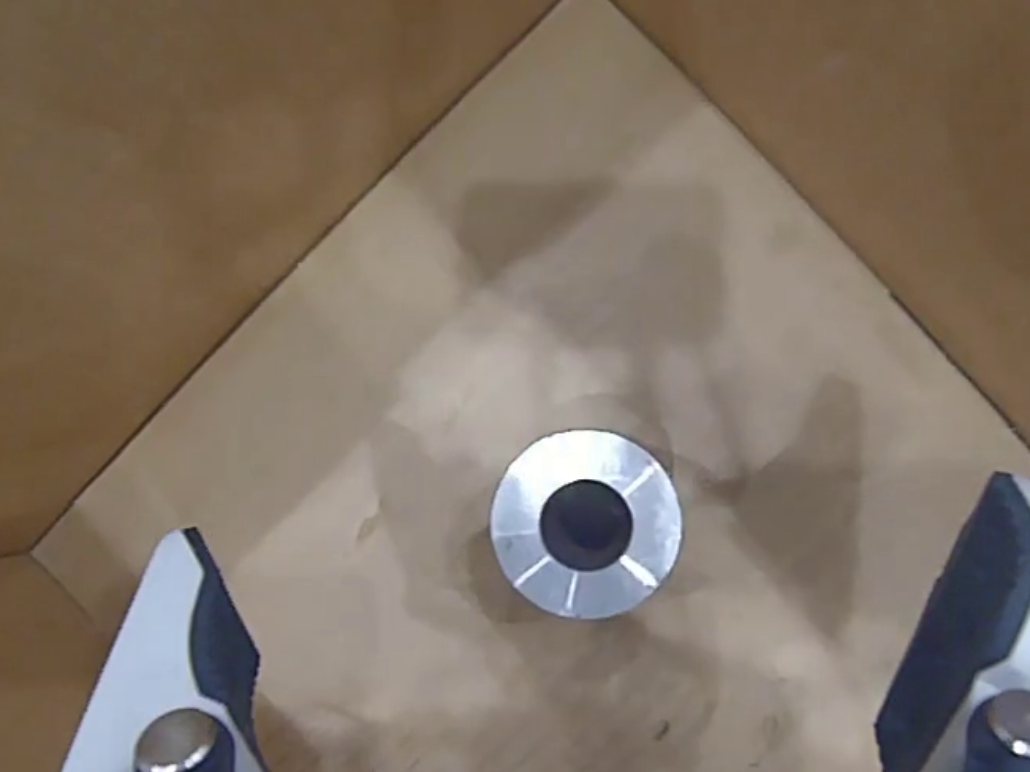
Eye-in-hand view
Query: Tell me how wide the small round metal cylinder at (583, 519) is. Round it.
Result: about 0.04 meters
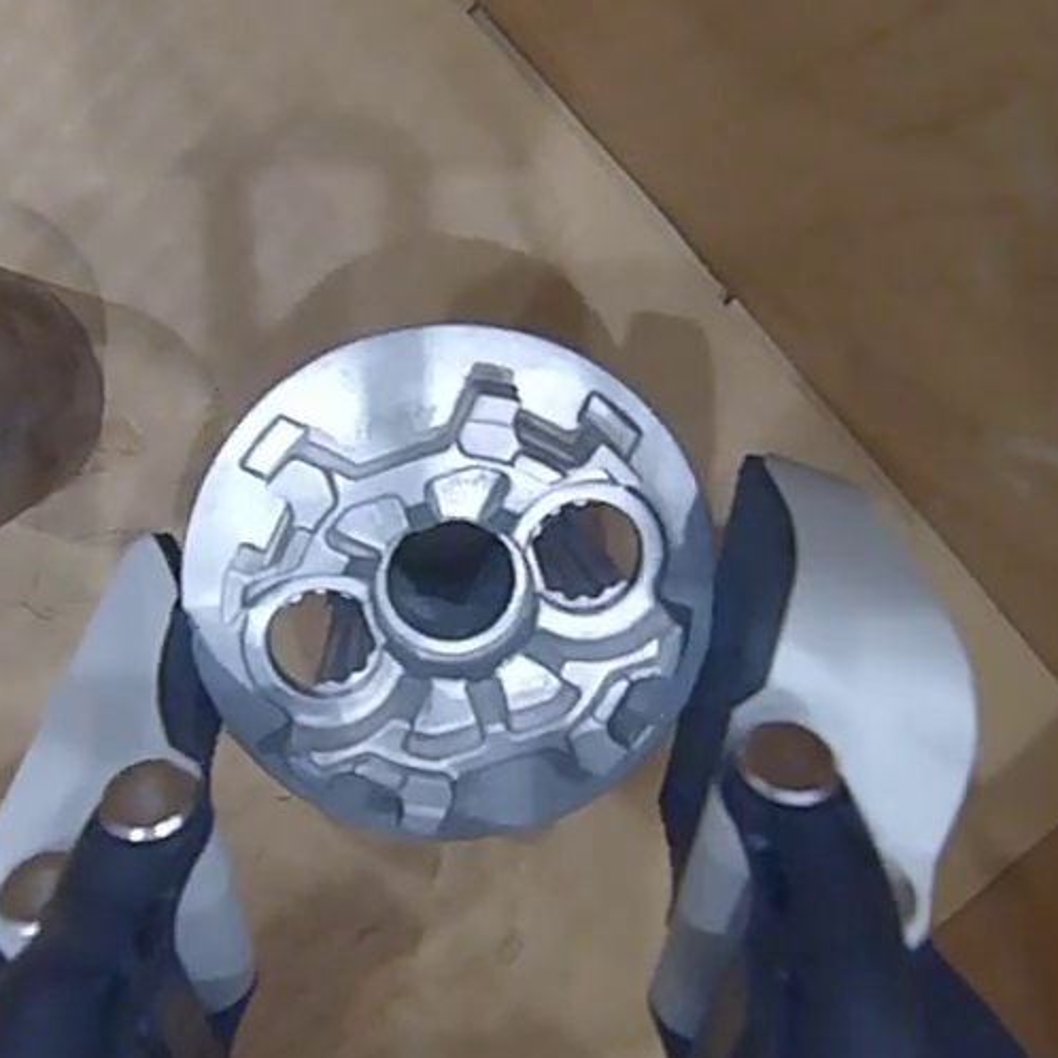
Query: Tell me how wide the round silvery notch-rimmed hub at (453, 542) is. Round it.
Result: about 0.05 meters
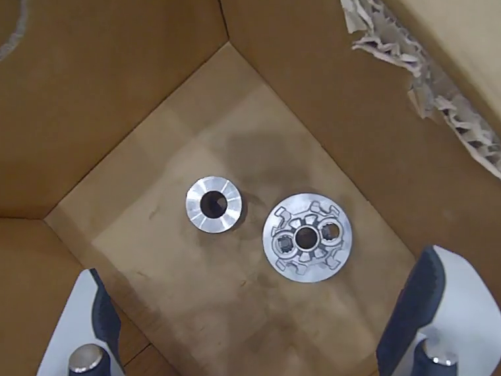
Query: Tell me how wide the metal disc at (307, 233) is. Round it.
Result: about 0.06 meters
